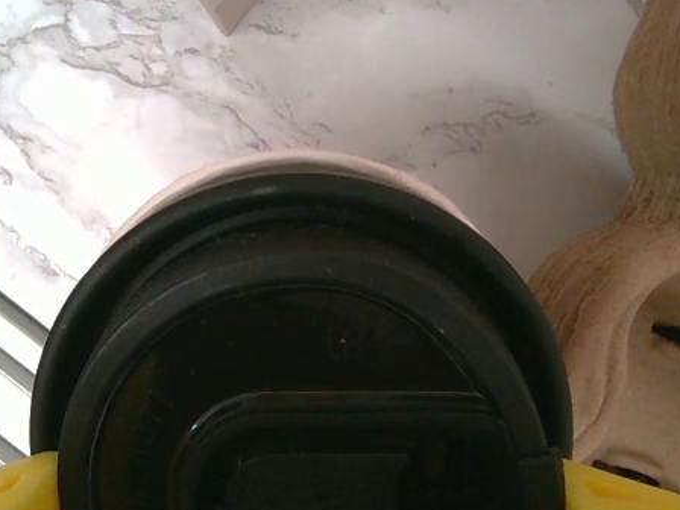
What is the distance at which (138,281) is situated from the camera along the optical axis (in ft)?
0.298

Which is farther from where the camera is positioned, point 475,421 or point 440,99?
point 440,99

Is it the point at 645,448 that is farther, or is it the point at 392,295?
the point at 645,448

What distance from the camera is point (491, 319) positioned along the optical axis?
9.9 cm

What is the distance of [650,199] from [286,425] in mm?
134

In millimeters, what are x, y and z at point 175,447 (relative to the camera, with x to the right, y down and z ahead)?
(-23, 27, 81)

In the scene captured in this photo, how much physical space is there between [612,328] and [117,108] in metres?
0.173

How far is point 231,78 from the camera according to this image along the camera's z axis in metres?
0.211

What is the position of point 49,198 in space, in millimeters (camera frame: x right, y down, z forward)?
(-107, -21, 213)

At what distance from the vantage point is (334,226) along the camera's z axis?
9.1 centimetres

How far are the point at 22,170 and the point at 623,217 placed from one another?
20.2 centimetres

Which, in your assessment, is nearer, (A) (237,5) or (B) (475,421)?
(B) (475,421)

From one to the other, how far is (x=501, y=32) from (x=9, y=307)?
0.205 meters

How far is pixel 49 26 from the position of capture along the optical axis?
0.207 metres

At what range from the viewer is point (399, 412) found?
81 mm

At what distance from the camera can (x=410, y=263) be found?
86mm

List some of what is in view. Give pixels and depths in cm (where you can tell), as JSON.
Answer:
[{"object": "cream paper cup", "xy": [267, 173]}, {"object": "round black plastic lid", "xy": [305, 406], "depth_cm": 8.0}]

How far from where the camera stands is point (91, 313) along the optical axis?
0.300 feet
